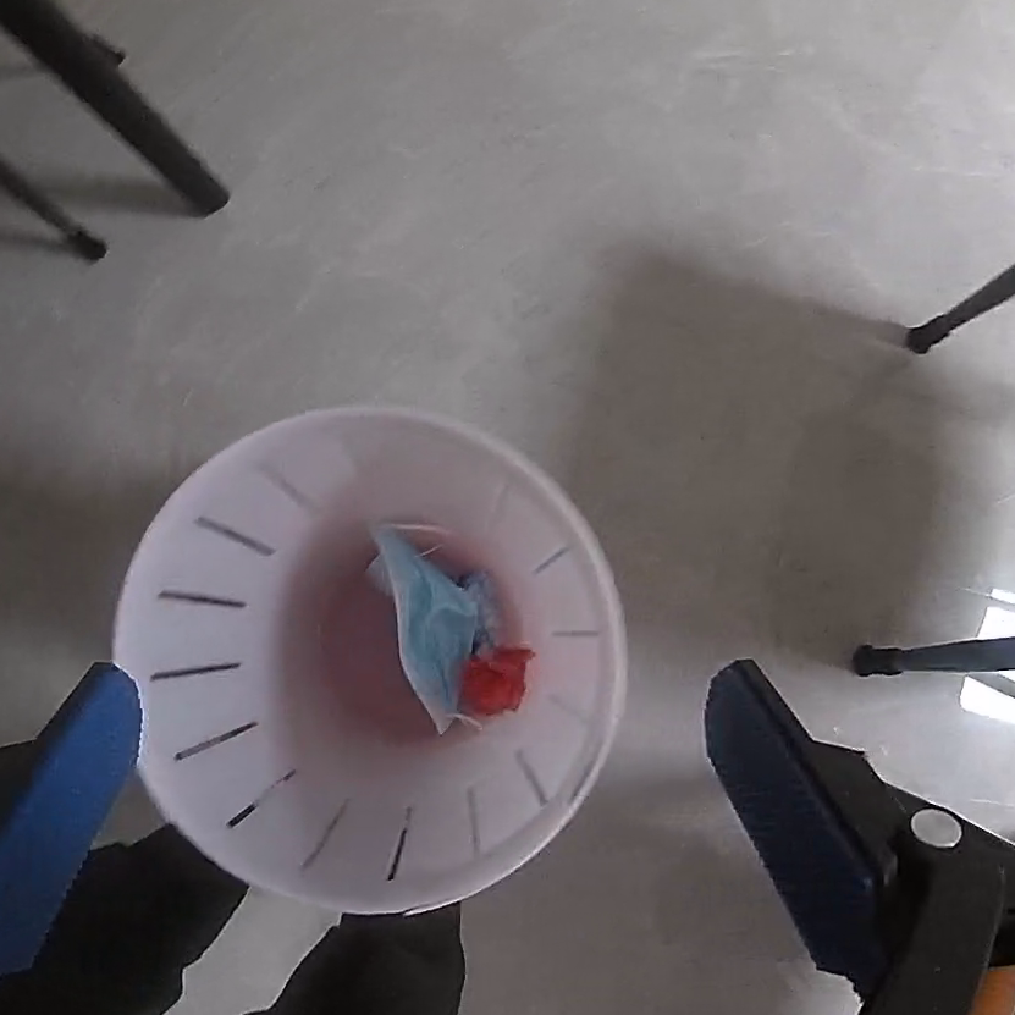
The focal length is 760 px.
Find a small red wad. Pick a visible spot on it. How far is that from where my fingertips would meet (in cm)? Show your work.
Where the fingertips would meet: at (427, 679), depth ≈ 12.9 cm
Small red wad: at (500, 680), depth ≈ 49.6 cm
Forward = object depth − fingertip depth = 49.6 − 12.9 = 36.7 cm
Right of the fingertips ≈ 5.2 cm
Down from the fingertips ≈ 10.6 cm
Distance = √(forward² + right² + down²) = √(36.7² + 5.2² + 10.6²) = 38.6 cm
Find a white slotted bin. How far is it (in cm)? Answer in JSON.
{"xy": [229, 629], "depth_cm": 45.8}
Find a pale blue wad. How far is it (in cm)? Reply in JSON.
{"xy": [430, 629], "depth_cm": 51.9}
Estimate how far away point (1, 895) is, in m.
0.07
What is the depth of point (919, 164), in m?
0.87
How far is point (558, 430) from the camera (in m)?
0.88
